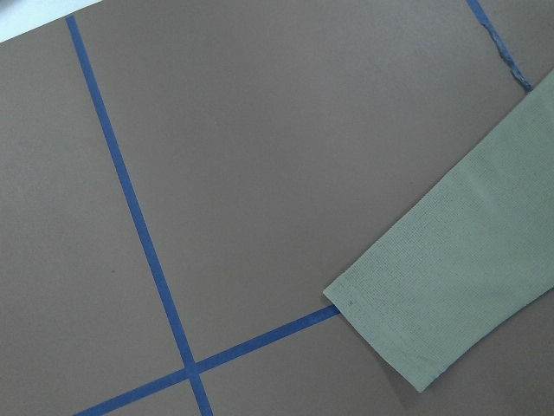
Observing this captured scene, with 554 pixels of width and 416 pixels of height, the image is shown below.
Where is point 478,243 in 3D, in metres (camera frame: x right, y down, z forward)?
(0.185, 0.030, 0.372)

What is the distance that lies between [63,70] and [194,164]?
0.181 metres

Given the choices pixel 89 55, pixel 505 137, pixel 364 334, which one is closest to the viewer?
pixel 364 334

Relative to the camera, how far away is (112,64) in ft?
1.403

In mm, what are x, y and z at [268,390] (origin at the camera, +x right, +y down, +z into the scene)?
(-8, 160, 359)

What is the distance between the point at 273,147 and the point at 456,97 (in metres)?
0.188

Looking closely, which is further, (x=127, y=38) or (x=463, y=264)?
(x=127, y=38)

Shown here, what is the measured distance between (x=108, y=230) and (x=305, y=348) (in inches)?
8.67

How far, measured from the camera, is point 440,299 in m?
0.363

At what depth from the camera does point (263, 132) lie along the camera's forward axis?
404 mm

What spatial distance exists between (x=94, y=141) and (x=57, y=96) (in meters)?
0.068

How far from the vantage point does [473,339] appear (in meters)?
0.355

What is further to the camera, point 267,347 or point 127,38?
point 127,38

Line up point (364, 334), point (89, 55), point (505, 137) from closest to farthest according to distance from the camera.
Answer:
point (364, 334), point (505, 137), point (89, 55)

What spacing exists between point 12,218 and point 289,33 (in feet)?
1.114

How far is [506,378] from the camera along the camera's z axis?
349 millimetres

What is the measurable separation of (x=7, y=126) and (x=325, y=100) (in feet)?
1.091

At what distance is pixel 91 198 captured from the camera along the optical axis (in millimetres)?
401

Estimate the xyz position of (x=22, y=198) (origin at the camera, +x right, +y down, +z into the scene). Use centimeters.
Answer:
(-25.7, -1.2, 40.5)

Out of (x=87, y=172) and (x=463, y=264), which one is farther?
(x=87, y=172)

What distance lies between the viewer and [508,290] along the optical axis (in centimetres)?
36.2

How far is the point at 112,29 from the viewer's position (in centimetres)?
43.6

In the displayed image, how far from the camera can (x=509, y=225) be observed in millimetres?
373
